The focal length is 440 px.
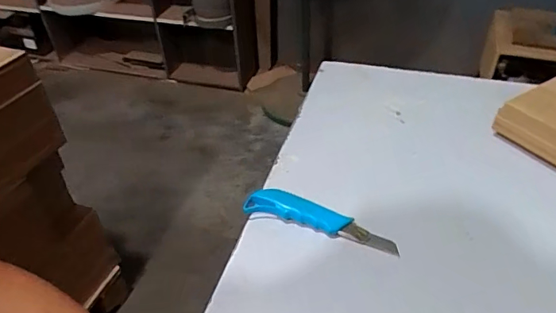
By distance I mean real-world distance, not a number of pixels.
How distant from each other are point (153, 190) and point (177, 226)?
20.9 cm

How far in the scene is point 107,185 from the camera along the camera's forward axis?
2005mm

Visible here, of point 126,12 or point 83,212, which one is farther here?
point 126,12

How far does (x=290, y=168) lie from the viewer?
2.043 feet

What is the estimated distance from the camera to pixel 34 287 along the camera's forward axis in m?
0.35

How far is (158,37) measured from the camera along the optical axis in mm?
2303

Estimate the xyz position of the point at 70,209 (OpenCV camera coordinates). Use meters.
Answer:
(-0.569, 0.145, 1.217)

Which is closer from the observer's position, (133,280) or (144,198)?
(133,280)

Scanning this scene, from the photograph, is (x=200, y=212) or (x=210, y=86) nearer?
(x=200, y=212)

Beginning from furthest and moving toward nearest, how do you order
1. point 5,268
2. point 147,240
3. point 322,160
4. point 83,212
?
point 147,240 > point 83,212 > point 322,160 > point 5,268

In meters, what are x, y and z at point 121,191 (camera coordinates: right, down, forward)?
(-0.696, 0.153, 1.969)

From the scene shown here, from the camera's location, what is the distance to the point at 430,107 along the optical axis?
0.72 m

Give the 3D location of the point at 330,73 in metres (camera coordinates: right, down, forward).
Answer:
(0.096, -0.151, 0.806)

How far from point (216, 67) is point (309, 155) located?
1.86 m

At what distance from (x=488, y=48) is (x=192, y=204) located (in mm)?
1570

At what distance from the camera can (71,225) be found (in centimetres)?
120.2

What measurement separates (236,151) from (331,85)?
1.34 meters

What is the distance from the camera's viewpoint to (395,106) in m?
0.72

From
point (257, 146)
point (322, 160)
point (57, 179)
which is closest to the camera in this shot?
point (322, 160)

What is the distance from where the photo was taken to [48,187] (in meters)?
1.11

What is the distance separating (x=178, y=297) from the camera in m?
1.39

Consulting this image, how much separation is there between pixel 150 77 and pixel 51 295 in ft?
7.53

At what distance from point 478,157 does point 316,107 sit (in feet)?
0.82
